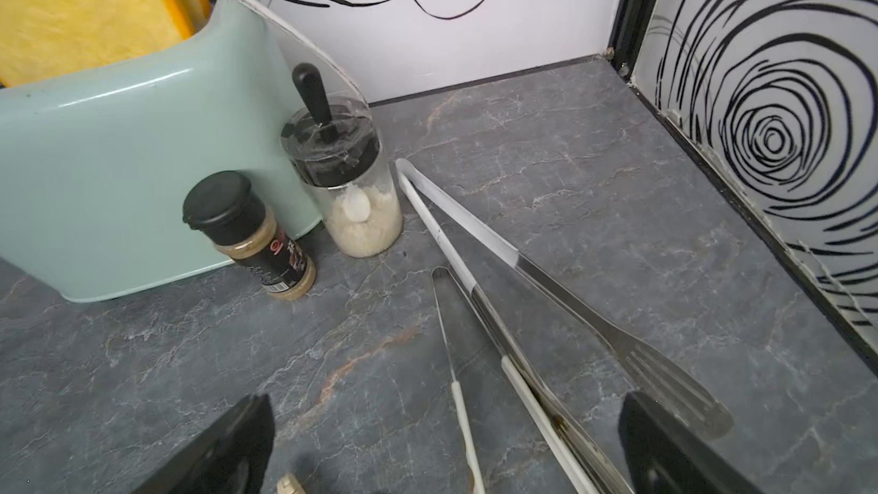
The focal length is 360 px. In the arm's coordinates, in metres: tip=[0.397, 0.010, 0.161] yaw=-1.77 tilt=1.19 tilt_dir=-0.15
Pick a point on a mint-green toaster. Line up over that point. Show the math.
Mint-green toaster: at (78, 157)
Where the gripper would land: (475, 479)
Error right in the picture: about -0.216 m
Error up in the picture: about 0.129 m
Picture right, in the arm's axes = (cos(yaw), sin(yaw)) = (cos(-1.77), sin(-1.77)) = (-0.198, -0.980)
Picture up, in the arm's axes = (-sin(yaw), cos(yaw)) = (0.980, -0.198)
Move = error right * picture right + error up * picture up = -0.216 * (-0.198, -0.980) + 0.129 * (0.980, -0.198) = (0.169, 0.186) m
Goal = tip + move = (0.397, 0.010) + (0.169, 0.186) = (0.566, 0.196) m
Length of the move = sqrt(0.169^2 + 0.186^2) = 0.251 m
Lined up already (within 0.02 m)? 0.251 >= 0.02, so no
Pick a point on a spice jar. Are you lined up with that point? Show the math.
Spice jar: at (223, 207)
Where the gripper would land: (475, 479)
Error right in the picture: about -0.138 m
Error up in the picture: about 0.112 m
Picture right, in the arm's axes = (cos(yaw), sin(yaw)) = (cos(-1.77), sin(-1.77)) = (-0.198, -0.980)
Picture up, in the arm's axes = (-sin(yaw), cos(yaw)) = (0.980, -0.198)
Move = error right * picture right + error up * picture up = -0.138 * (-0.198, -0.980) + 0.112 * (0.980, -0.198) = (0.137, 0.113) m
Goal = tip + move = (0.397, 0.010) + (0.137, 0.113) = (0.534, 0.123) m
Length of the move = sqrt(0.137^2 + 0.113^2) = 0.178 m
Lined up (within 0.02 m)? 0.178 >= 0.02, so no
